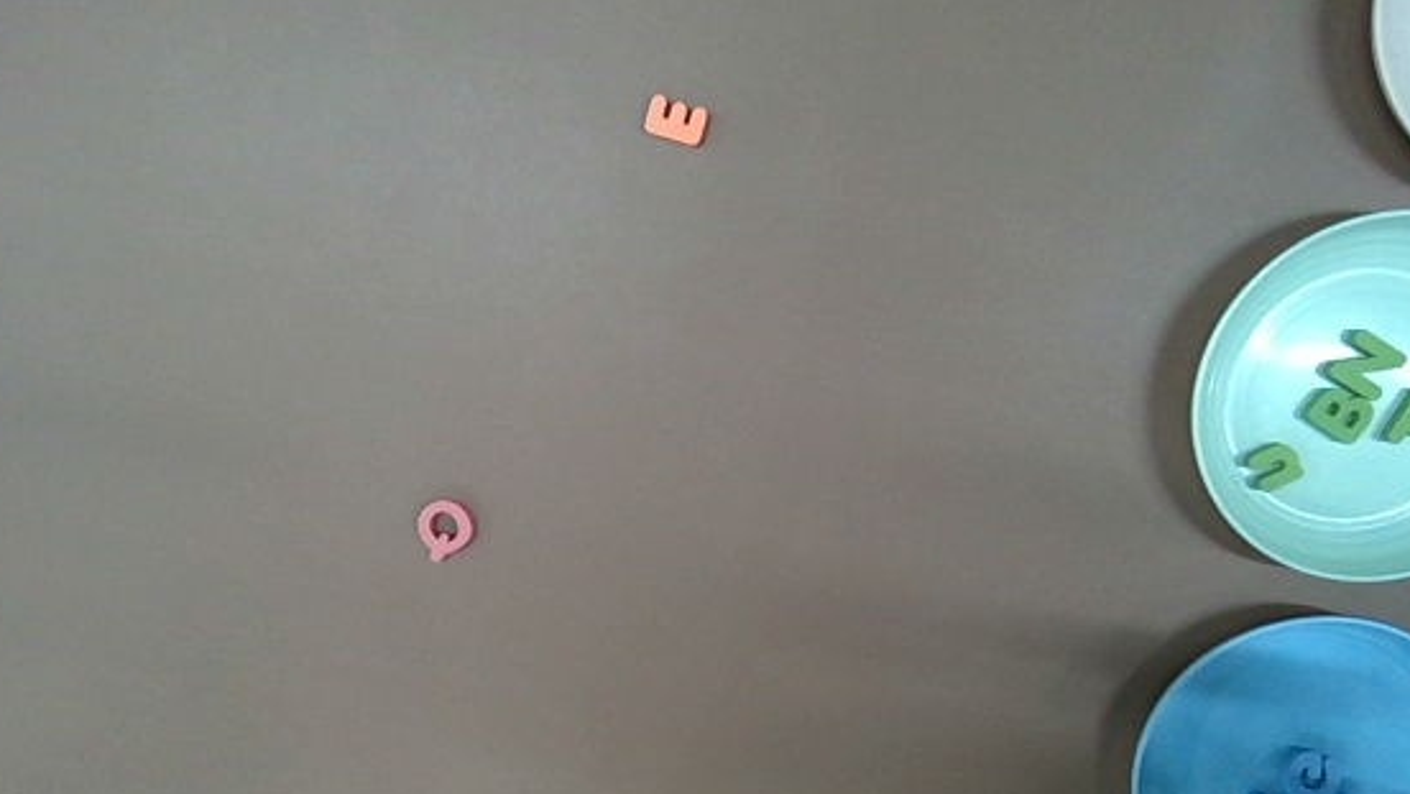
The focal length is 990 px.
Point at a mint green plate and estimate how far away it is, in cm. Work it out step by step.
Position in the image: (1380, 506)
Endpoints: (1333, 228), (1333, 578)
Apparent span = 578 − 228 = 350 px
Physical span ≈ 19.0 cm
Depth = focal length × physical span ÷ apparent span = 990 × 19.0 ÷ 350 = 53.7 cm
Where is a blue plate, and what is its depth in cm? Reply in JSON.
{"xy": [1296, 764], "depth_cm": 58.0}
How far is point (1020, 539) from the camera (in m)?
0.576
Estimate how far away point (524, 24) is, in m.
0.542
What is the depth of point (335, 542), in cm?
61.0
